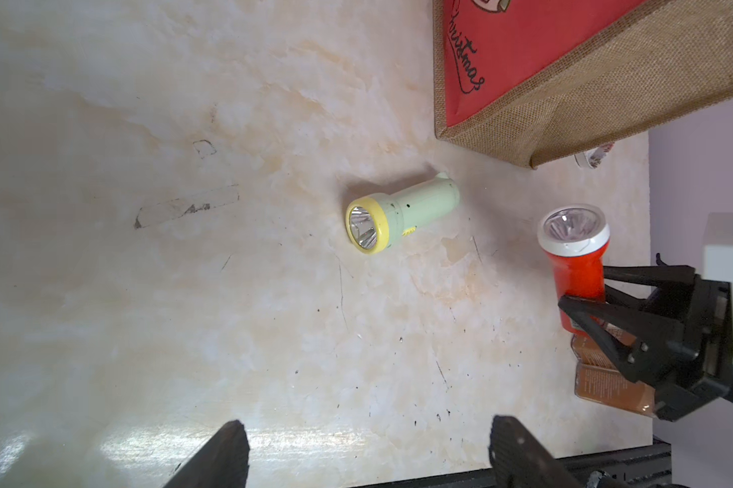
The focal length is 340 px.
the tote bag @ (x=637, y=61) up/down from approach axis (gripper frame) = Up: 9.4 centimetres
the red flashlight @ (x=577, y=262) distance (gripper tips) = 23.4 centimetres
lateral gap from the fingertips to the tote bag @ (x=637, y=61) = Right: 23.5 centimetres
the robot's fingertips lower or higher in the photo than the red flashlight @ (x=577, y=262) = Lower
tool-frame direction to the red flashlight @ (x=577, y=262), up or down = Down
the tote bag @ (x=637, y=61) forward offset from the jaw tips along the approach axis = 26.6 centimetres
